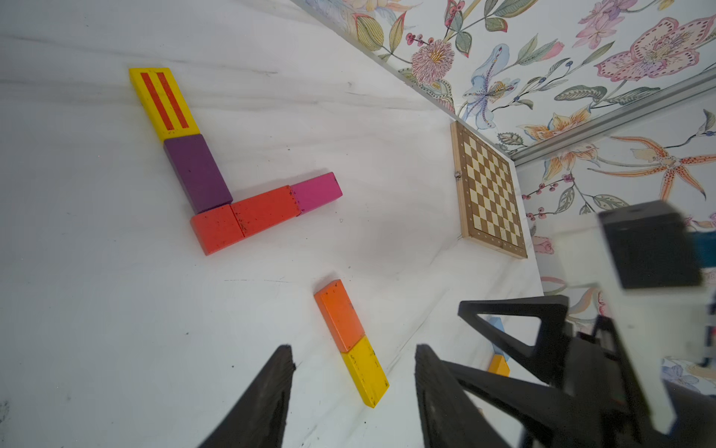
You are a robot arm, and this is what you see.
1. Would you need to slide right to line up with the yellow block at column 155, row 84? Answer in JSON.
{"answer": false}
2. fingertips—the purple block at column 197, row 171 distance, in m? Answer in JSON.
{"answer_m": 0.189}
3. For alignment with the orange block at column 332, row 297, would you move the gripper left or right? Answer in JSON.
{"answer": "left"}
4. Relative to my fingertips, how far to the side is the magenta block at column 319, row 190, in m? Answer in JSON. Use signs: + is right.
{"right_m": -0.038}
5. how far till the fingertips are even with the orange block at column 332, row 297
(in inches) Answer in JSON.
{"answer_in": 5.0}
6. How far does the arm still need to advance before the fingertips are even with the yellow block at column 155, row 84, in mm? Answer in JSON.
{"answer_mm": 163}
